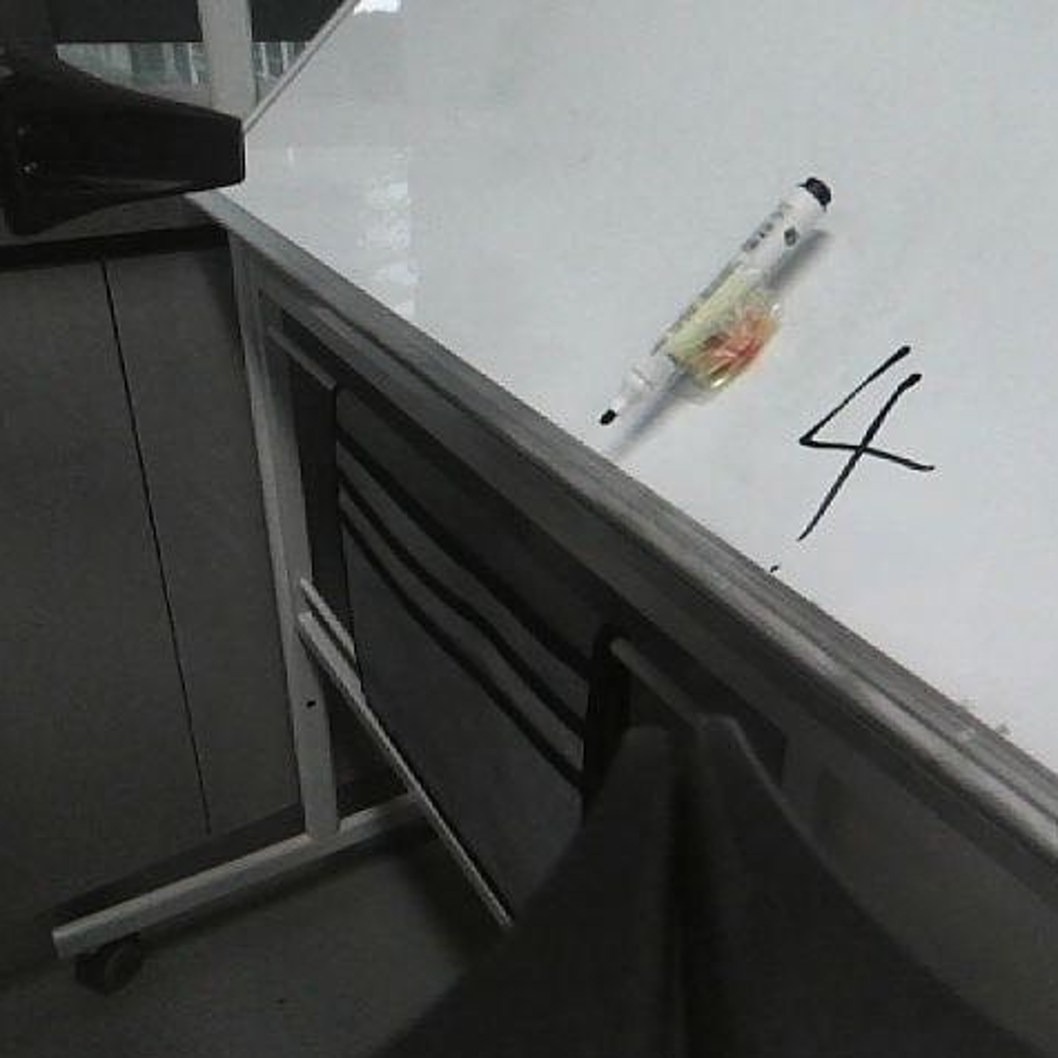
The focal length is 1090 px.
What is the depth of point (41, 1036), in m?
1.175
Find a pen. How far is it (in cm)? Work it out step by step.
Pixel: (727, 324)
Opposite edges: (701, 293), (761, 346)
Size in the image = sqrt((761 - 701)^2 + (346 - 293)^2) = 80 px
Physical size: about 3.2 cm
Distance = focal length * physical size / size in the image = 1090 * 3.2 / 80 = 43.6 cm
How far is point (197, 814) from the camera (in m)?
1.258
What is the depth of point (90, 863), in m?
1.205
